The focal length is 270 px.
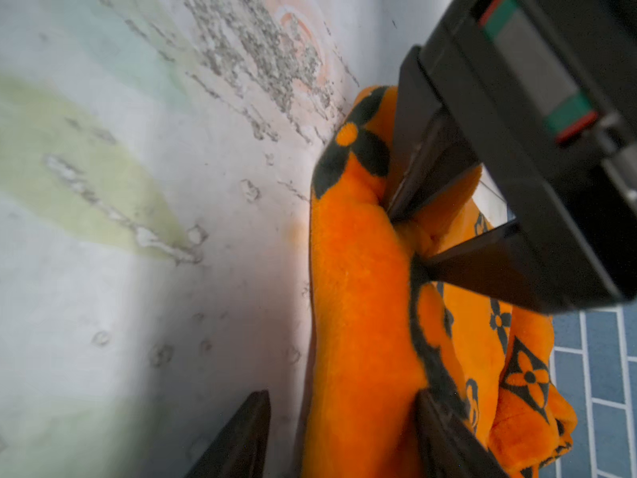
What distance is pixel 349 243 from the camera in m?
0.106

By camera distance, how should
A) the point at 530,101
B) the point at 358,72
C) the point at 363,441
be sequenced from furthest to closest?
the point at 358,72
the point at 363,441
the point at 530,101

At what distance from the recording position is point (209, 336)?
8.9 centimetres

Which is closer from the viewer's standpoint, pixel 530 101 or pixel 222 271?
pixel 530 101

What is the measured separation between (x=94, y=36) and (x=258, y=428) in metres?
0.114

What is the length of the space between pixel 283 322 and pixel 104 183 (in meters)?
0.071

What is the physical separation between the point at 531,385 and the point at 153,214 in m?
0.332

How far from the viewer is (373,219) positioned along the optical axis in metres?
0.108

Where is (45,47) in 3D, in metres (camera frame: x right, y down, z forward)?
(-0.065, -0.043, 0.070)

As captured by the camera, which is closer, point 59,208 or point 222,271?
point 59,208

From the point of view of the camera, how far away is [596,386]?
1.187 feet

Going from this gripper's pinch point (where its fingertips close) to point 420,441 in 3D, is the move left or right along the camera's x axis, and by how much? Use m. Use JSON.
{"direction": "right", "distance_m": 0.026}

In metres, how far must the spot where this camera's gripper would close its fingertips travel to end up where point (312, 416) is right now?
0.009

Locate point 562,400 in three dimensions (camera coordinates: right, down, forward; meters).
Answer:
(0.265, 0.164, 0.270)

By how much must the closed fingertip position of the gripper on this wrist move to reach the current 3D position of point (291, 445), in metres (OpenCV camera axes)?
(-0.017, 0.025, 0.014)

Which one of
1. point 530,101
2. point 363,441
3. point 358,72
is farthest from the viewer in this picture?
point 358,72

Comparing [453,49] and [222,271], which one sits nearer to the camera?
[453,49]

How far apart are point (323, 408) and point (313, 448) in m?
0.012

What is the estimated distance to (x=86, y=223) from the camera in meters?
0.071

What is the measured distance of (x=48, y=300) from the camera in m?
0.066

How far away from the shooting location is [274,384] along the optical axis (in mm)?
104

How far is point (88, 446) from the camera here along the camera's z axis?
0.067 m

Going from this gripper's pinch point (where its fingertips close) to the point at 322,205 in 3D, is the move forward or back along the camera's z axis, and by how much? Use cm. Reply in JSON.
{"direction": "forward", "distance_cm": 2.3}

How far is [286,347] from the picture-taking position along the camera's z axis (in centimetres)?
11.0

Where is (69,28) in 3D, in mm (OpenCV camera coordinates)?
(-63, -49, 73)

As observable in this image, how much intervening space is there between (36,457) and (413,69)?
0.429 ft

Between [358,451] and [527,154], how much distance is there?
0.295ft
